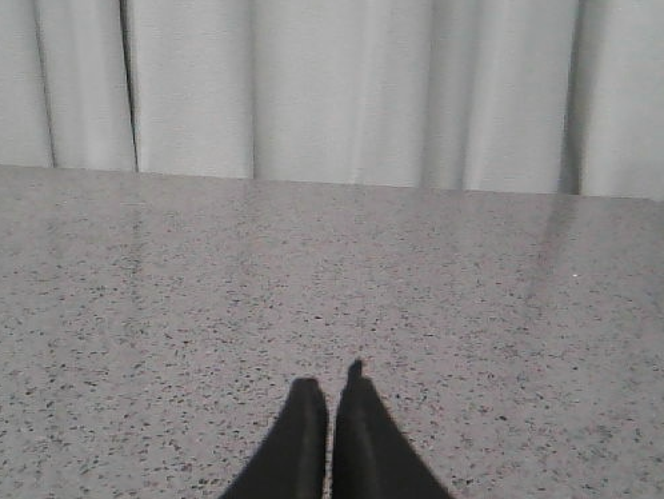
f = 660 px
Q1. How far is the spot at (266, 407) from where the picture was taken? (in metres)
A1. 0.283 m

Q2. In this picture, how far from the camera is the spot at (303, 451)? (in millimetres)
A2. 87 mm

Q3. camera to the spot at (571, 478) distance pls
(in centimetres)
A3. 25.5 cm

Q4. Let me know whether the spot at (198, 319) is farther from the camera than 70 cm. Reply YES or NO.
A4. NO

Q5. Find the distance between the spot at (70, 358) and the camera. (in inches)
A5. 12.2 in

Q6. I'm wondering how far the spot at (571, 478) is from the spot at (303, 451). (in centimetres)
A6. 20.3 cm

